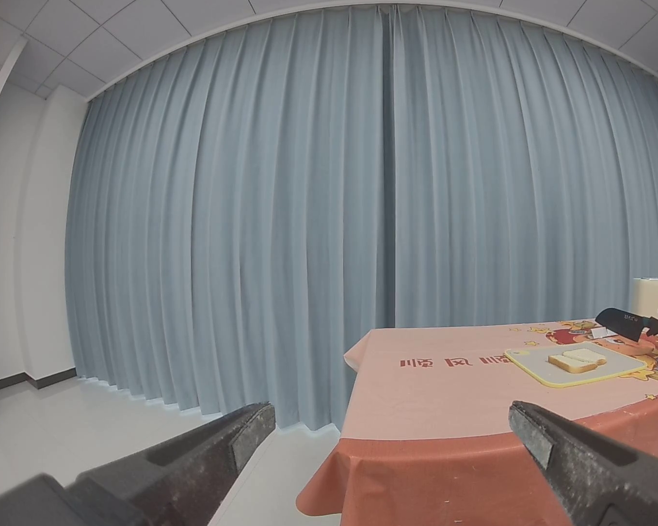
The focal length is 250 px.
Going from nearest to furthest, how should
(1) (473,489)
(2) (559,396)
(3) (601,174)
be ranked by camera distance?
(1) (473,489)
(2) (559,396)
(3) (601,174)

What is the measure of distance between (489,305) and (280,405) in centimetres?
128.2

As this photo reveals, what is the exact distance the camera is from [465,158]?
3.870 feet

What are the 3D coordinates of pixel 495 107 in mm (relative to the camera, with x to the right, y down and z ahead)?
(927, -957, 1149)

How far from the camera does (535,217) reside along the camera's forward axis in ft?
3.573

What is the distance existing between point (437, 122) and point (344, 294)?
1062 mm

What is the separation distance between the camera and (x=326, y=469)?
0.217 metres

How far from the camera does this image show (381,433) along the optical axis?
0.240m

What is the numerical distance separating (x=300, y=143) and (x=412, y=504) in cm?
149.6

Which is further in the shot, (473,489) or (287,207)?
(287,207)

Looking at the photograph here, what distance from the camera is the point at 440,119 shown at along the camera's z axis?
1.201 metres

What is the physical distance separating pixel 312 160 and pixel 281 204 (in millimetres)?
290

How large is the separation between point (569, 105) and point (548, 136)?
39.3cm

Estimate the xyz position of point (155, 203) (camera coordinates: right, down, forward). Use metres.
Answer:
(-1.137, -0.393, 1.511)

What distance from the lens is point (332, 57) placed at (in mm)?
1332

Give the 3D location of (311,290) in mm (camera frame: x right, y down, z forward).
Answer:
(-93, 141, 1327)

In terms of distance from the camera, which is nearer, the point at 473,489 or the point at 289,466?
the point at 473,489

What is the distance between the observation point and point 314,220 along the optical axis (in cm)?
132.9

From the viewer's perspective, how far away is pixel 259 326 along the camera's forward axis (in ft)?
4.554

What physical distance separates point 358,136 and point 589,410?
1.412 meters

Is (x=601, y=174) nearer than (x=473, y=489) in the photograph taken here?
No

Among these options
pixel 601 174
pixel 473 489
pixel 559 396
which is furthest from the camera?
pixel 601 174

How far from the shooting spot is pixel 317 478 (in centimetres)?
22.3
